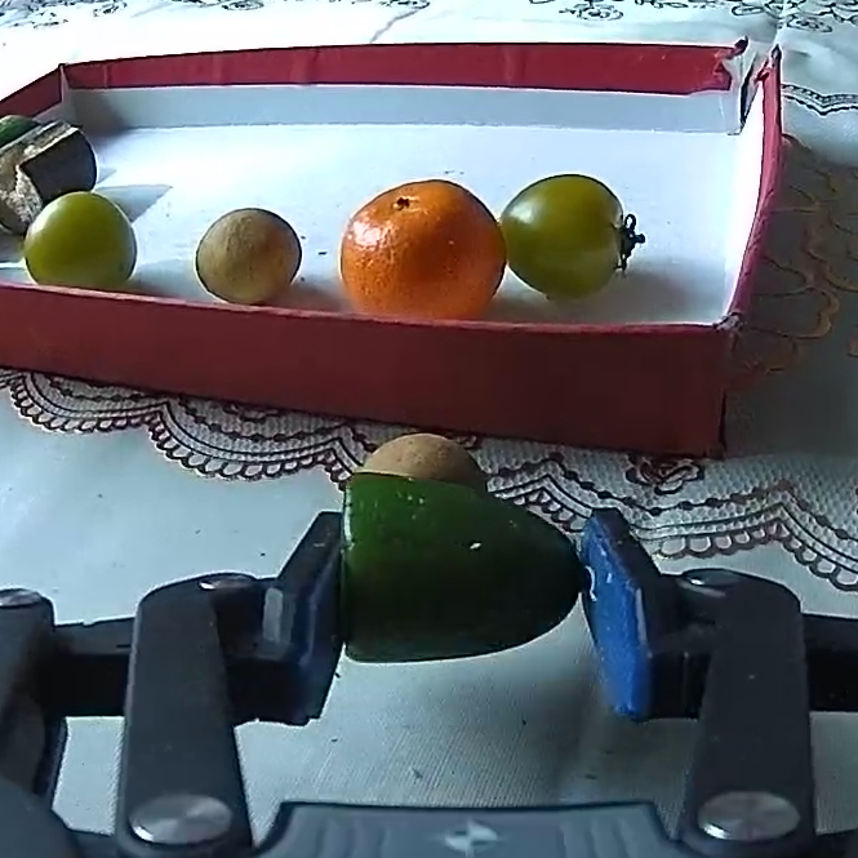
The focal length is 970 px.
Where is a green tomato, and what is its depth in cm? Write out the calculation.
Position in the image: (573, 234)
Edge pixels: (519, 276), (613, 194)
Span in the image = sqrt((613 - 519)^2 + (276 - 194)^2) = 125 px
True span ≈ 3.4 cm
Distance = focal length * true span / span in the image = 970 * 3.4 / 125 = 26.4 cm
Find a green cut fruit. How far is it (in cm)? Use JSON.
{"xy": [444, 572], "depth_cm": 11.8}
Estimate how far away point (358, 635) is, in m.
0.116
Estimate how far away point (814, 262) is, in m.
0.278
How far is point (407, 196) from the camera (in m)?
0.252
